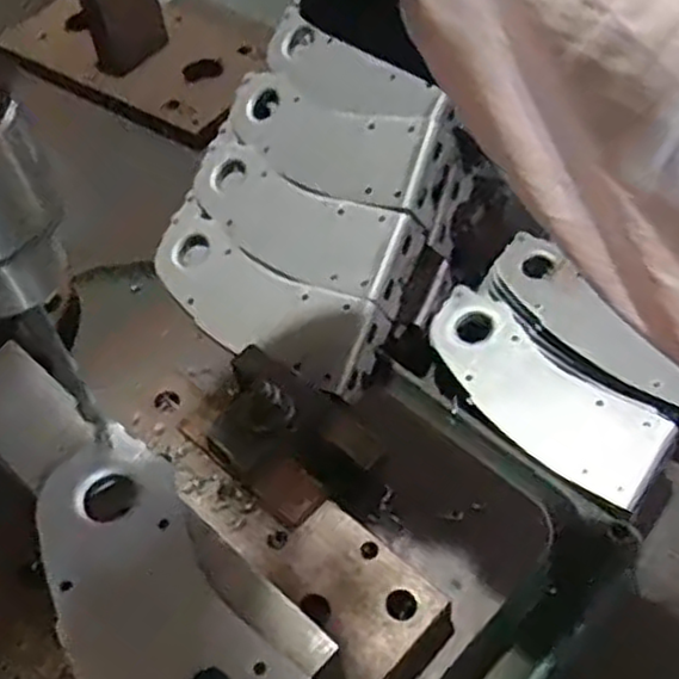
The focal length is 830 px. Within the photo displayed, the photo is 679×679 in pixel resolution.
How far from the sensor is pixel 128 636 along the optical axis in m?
0.300

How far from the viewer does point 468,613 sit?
0.418m

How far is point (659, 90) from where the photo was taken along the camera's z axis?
24.0cm

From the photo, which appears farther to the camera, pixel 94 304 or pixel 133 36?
pixel 133 36

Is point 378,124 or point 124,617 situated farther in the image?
point 378,124

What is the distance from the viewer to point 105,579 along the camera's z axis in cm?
31.4

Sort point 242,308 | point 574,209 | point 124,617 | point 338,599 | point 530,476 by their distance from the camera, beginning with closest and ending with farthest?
point 574,209 → point 124,617 → point 338,599 → point 530,476 → point 242,308

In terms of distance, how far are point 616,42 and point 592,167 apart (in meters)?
0.040

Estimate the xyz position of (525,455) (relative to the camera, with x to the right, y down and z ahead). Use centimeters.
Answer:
(11.3, 7.0, 50.2)

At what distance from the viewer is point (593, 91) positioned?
0.825 feet

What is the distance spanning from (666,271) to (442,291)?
13.16 inches

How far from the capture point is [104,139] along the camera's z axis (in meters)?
0.792

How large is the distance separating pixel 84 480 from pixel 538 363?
304 mm

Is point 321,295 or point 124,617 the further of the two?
point 321,295

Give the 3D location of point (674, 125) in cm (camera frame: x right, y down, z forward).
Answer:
(9.8, -6.2, 24.2)

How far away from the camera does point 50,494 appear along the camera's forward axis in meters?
0.342

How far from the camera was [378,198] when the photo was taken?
53.0 cm

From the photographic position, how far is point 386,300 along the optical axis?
0.515 metres

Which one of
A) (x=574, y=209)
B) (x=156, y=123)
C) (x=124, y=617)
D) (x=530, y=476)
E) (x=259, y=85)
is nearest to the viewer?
(x=574, y=209)

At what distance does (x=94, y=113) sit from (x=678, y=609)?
25.72 inches

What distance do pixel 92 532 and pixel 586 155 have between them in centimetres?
23.0

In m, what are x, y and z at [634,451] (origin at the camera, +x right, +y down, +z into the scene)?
(0.172, 0.065, 0.483)
